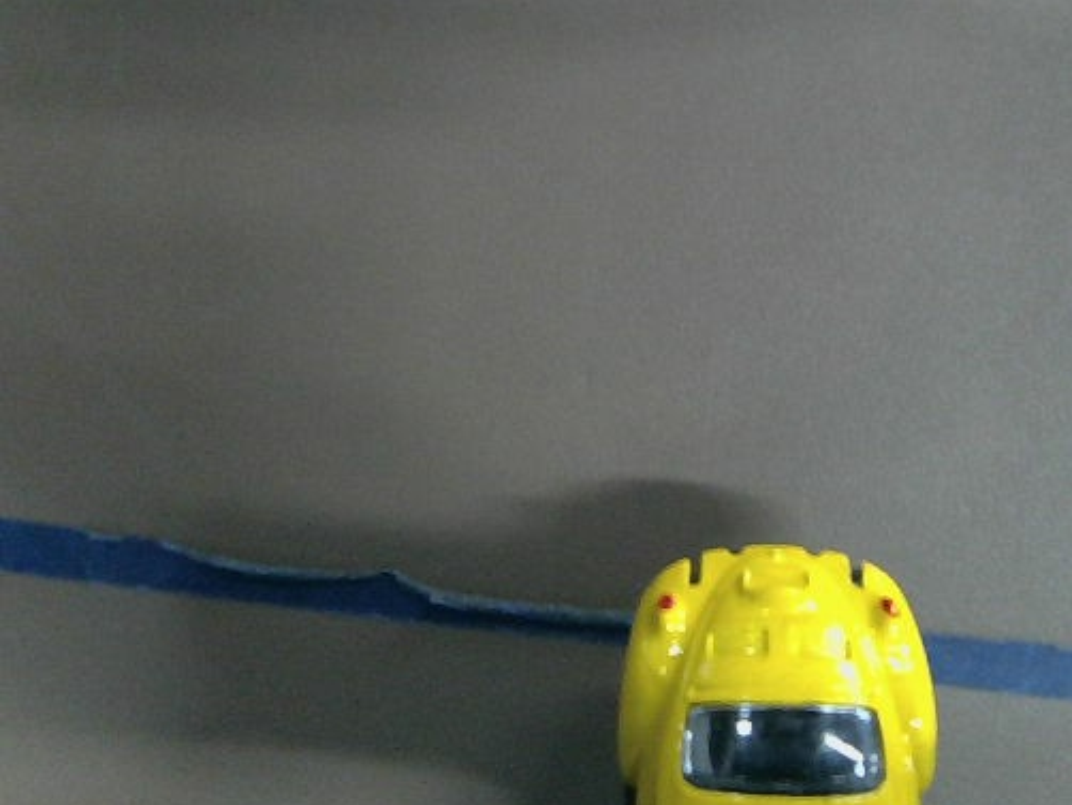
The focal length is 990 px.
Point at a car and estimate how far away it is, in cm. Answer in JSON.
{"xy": [776, 716], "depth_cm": 12.8}
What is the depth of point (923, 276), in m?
0.179
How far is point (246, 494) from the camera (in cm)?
18.4
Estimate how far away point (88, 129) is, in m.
0.185
